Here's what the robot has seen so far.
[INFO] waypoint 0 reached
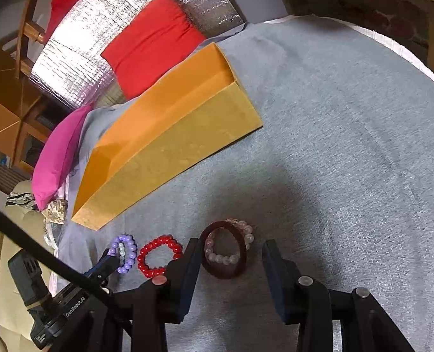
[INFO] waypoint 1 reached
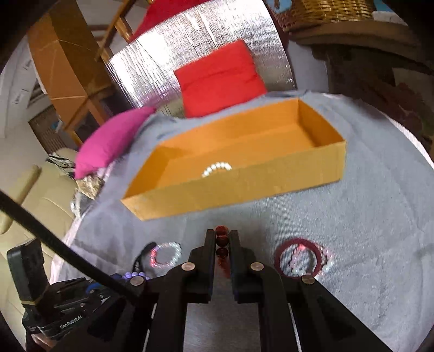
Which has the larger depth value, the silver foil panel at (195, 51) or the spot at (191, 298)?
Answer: the silver foil panel at (195, 51)
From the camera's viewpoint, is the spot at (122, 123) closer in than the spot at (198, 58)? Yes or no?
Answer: yes
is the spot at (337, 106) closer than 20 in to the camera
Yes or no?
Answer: yes
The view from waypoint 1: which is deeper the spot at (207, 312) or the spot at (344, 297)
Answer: the spot at (207, 312)
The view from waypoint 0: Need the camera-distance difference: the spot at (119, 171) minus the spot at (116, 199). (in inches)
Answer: around -1.6 in
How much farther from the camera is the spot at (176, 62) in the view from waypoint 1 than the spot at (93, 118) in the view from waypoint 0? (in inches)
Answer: 3.7 in
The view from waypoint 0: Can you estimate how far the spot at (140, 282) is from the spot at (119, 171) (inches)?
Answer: around 5.5 in
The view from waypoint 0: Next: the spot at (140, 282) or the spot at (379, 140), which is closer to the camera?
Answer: the spot at (379, 140)
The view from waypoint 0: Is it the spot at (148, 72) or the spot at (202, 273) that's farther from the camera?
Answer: the spot at (148, 72)
